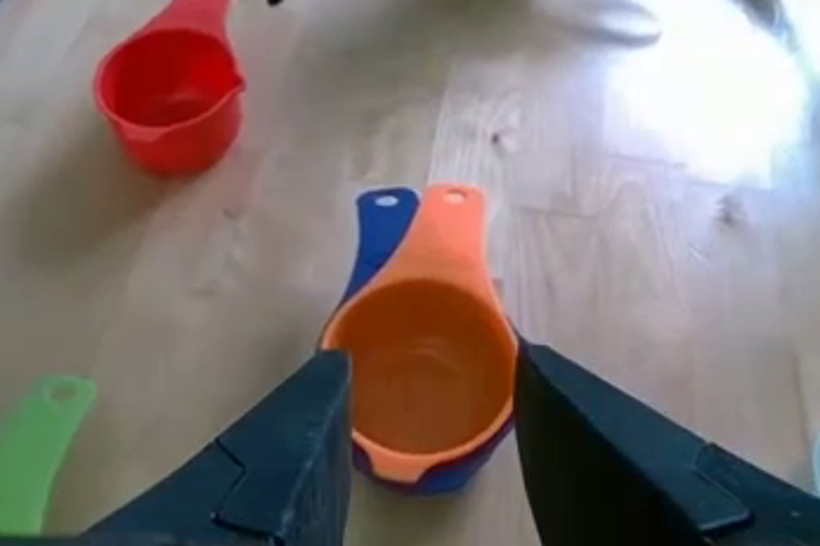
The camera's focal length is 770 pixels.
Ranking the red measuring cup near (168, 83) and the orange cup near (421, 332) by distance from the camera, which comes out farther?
the red measuring cup

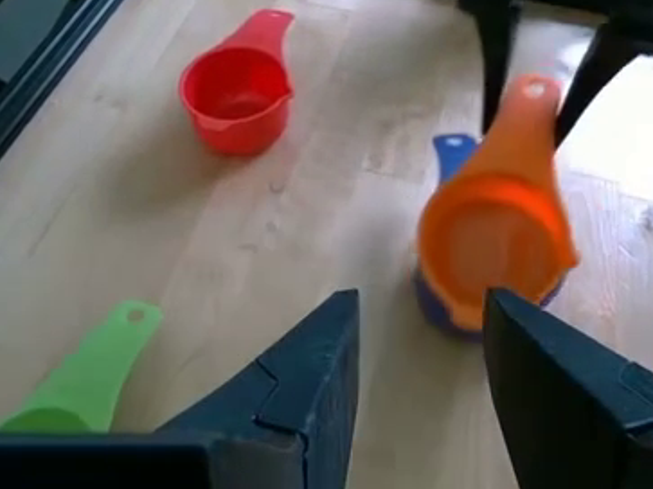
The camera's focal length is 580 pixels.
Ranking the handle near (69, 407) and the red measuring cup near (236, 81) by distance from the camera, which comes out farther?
the red measuring cup

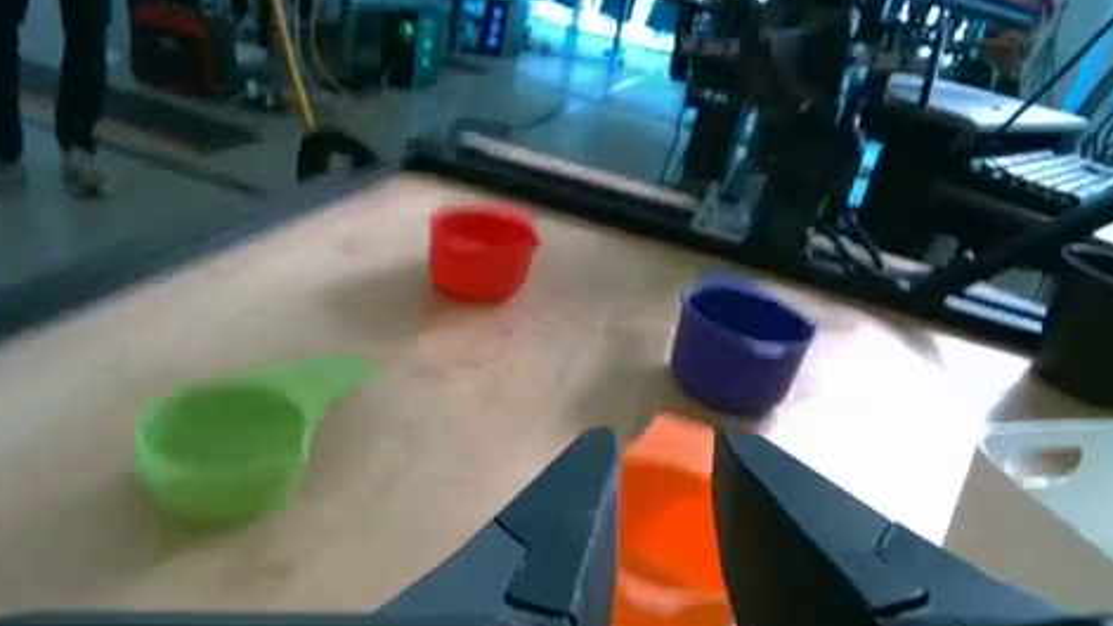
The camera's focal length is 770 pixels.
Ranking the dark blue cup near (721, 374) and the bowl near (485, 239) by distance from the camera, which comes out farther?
the bowl

